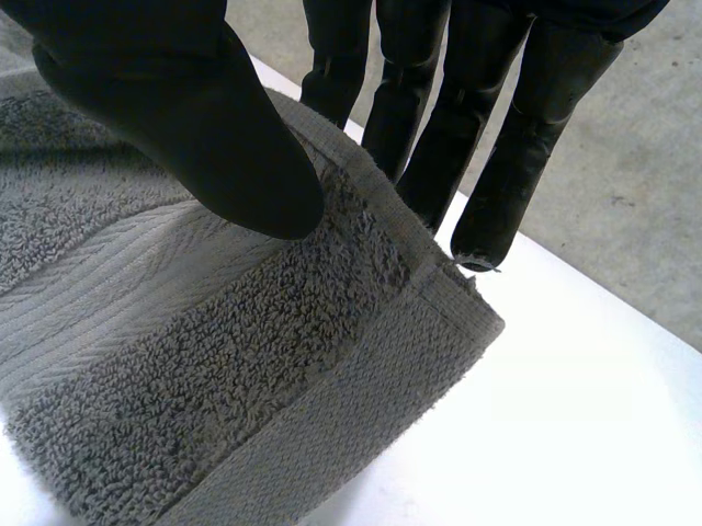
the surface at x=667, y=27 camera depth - 19 inches
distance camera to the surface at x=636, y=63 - 20 inches
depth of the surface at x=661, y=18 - 19 inches
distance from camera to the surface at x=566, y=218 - 23 inches
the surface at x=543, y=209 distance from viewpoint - 24 inches
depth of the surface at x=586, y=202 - 23 inches
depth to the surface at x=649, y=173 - 21 inches
